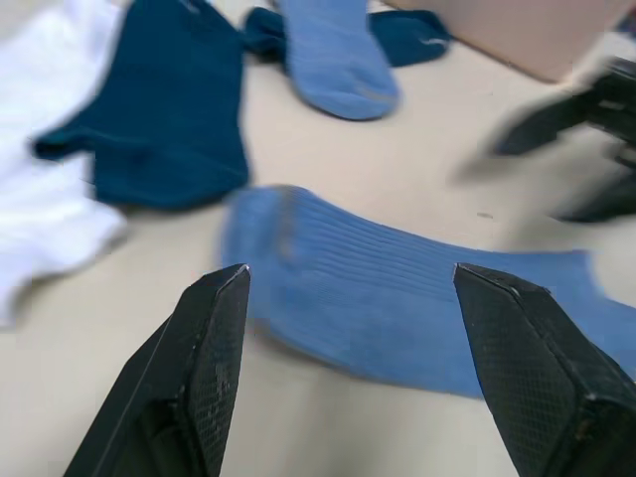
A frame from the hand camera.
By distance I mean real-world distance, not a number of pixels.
The point at (81, 99) and the point at (205, 198) are 92 millimetres apart.
Checking the point at (509, 71) against the point at (205, 198), the one with less depth is the point at (205, 198).
Measured from the camera, the closer of the point at (81, 99) and the point at (214, 57) is the point at (81, 99).
From the camera's viewpoint, the closer of the point at (300, 218) and the point at (465, 193) is the point at (300, 218).
